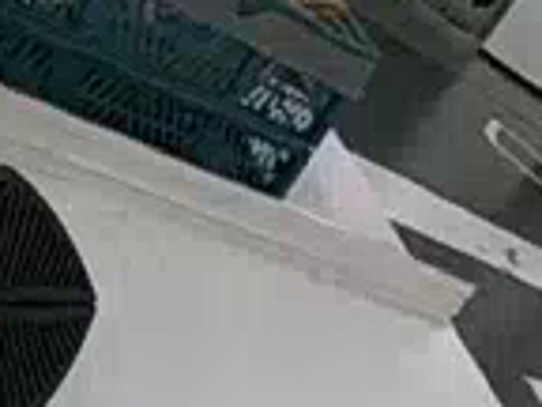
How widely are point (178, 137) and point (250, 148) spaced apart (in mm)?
63

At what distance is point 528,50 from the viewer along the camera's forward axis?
963.6 centimetres

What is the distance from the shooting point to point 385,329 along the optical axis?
2.129 feet

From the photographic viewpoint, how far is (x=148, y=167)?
57.8cm

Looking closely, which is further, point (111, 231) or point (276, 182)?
point (276, 182)

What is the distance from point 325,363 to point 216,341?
90mm

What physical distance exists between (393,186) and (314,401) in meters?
3.362

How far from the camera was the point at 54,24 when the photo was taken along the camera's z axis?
1.820 feet

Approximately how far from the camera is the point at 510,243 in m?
4.168

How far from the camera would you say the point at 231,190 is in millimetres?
601

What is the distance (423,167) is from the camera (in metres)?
4.360

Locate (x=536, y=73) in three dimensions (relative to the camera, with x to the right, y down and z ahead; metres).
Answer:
(3.171, -1.535, 9.735)

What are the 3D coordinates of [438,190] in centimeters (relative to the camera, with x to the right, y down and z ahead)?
(86.0, -6.2, 415.7)

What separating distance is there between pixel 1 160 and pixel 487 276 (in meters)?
3.182

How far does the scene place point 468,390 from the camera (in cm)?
64.3

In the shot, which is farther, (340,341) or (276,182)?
(276,182)

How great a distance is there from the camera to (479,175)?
508.6cm

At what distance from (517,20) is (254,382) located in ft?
31.924

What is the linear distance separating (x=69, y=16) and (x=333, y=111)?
208 mm

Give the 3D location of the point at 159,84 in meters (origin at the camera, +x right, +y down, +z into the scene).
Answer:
(-0.076, -0.082, 0.597)
